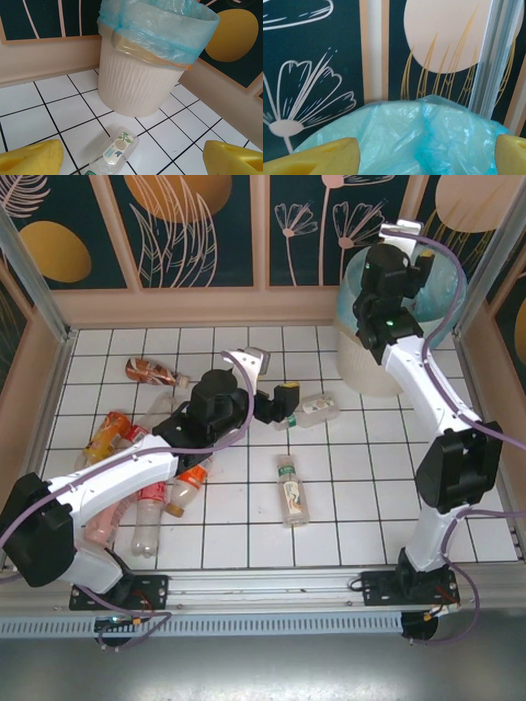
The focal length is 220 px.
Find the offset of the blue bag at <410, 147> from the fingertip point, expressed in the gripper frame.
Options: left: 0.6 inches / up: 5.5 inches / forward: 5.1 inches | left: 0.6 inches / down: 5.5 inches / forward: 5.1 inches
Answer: left: 0.6 inches / down: 5.5 inches / forward: 5.1 inches
